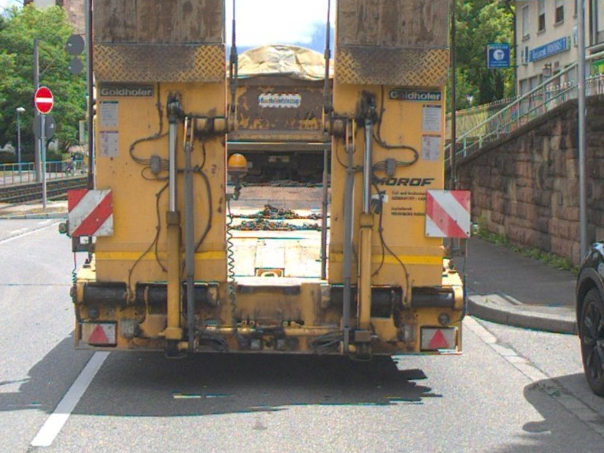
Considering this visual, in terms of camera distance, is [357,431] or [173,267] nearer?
[357,431]

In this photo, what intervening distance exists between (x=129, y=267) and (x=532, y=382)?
2.78m

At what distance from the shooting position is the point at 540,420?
23.8ft

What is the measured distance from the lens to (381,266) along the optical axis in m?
7.69

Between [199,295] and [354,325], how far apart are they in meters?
0.99

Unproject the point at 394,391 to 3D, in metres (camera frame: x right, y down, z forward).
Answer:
(0.59, 1.01, 8.08)

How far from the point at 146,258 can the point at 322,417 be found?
1465mm

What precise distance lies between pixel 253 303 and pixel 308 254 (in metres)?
0.78

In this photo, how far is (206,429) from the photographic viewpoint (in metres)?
7.55

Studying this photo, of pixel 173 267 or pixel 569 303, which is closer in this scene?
pixel 173 267

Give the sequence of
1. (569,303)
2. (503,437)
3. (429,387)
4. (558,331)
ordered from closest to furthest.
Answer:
(503,437) → (429,387) → (558,331) → (569,303)

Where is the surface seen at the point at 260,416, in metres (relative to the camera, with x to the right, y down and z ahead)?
(-0.25, 1.08, 7.46)

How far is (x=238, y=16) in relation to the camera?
7.65 metres

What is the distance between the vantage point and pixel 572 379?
854 centimetres

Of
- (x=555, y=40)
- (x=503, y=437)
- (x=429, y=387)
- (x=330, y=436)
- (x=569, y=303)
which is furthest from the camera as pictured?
(x=555, y=40)

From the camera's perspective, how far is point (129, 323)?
7913 mm

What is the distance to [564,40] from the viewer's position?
153ft

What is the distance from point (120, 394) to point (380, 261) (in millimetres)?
1829

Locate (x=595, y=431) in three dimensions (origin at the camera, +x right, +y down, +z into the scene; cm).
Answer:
(166, 110, 710)

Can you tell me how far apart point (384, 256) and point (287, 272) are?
0.71m

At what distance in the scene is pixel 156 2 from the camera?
743 centimetres

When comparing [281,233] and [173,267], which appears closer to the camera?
[173,267]

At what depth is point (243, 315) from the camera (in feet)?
26.5
